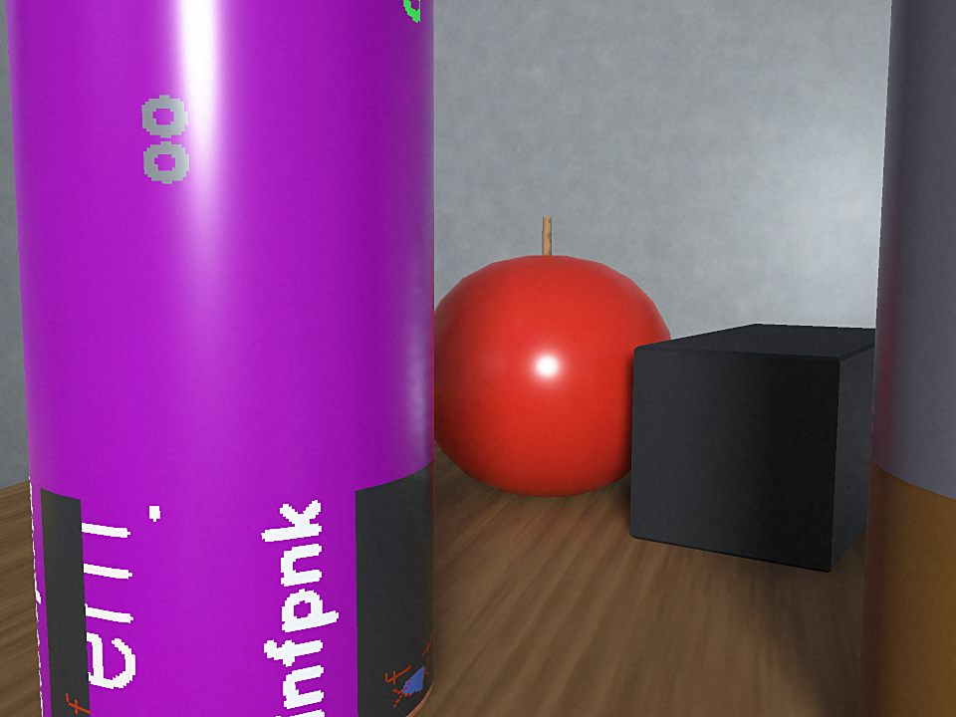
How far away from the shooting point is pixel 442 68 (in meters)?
3.193

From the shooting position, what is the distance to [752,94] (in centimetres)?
288.1

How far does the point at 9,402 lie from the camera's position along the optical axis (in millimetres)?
3959

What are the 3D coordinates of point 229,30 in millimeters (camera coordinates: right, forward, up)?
(-26, 96, 34)

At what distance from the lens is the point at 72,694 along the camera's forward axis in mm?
107

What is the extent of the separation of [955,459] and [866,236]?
2.986 meters

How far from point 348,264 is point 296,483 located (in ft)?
0.084

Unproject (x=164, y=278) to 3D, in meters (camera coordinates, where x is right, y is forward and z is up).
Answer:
(-0.033, 0.098, 0.009)

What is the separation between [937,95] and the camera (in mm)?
92

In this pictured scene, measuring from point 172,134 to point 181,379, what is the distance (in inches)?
1.02

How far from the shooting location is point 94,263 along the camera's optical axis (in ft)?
0.325

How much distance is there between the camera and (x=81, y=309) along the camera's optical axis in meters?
0.100

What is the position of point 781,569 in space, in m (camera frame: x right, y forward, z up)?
(0.063, 0.190, -0.044)

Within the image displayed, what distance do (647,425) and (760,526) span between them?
32 mm

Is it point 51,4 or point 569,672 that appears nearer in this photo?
point 51,4

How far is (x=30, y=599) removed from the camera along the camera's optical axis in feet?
0.561

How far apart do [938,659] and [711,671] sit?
0.053 meters

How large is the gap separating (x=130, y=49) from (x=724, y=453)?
0.144 meters

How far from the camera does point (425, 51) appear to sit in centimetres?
11.5

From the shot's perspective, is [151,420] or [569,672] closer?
[151,420]

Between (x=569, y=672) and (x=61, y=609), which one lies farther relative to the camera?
(x=569, y=672)
